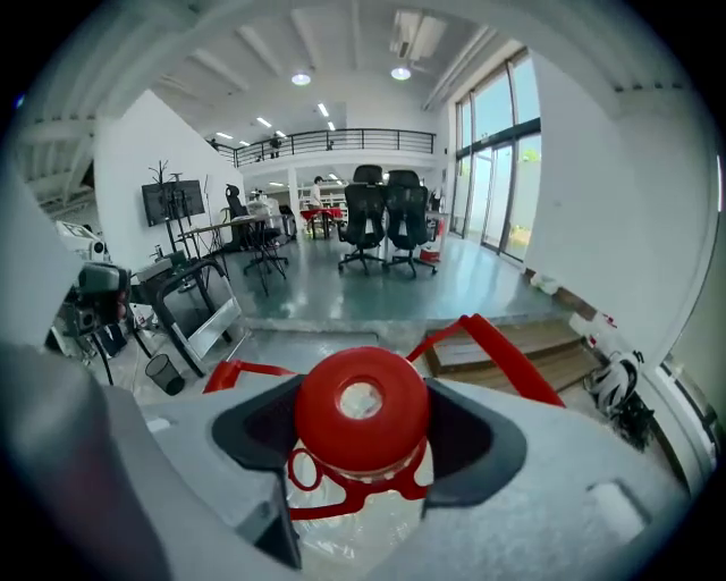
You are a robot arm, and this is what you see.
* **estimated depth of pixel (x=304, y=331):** 130.6 centimetres
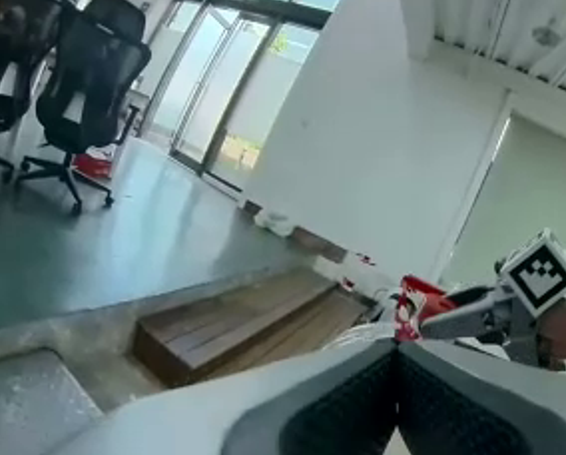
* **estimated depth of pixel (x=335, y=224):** 314.0 centimetres
